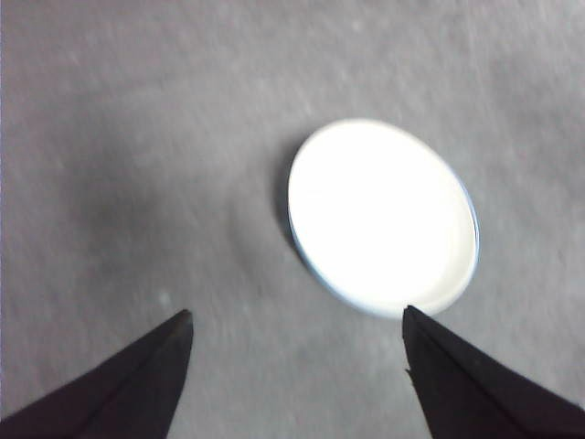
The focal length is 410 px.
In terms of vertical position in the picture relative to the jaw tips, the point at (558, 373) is further down.
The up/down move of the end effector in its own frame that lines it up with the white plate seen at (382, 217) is 0.077 m down.
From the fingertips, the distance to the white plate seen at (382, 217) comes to 0.322 m.
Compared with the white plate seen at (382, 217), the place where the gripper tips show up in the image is lower.
